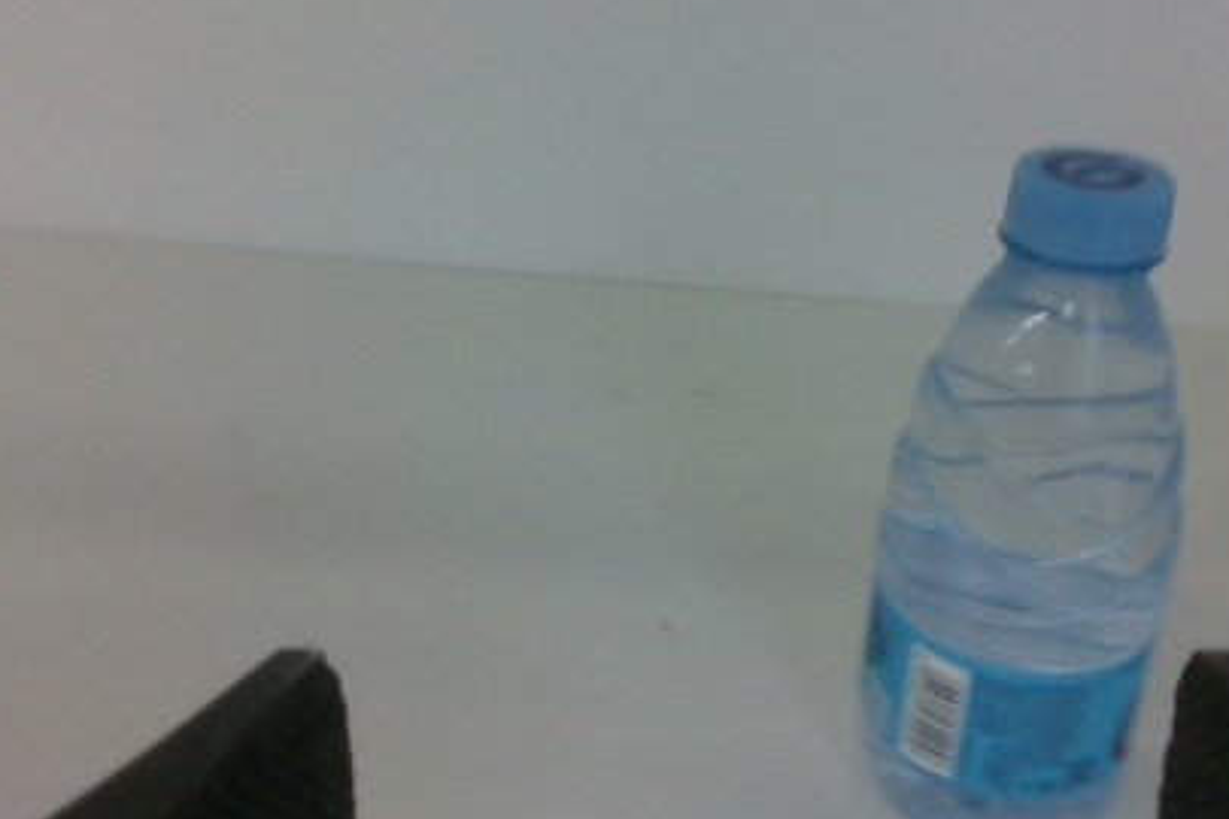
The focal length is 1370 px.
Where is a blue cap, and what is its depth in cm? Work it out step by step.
Location: (1087, 219)
Opposite edges: (1010, 192), (1168, 224)
Apparent size = √((1168 - 1010)² + (224 - 192)²) = 161 px
Real size ≈ 2.9 cm
Distance = focal length · real size / apparent size = 1370 · 2.9 / 161 = 24.7 cm
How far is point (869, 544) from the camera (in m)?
0.44
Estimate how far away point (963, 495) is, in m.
0.29
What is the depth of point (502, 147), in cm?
57.0
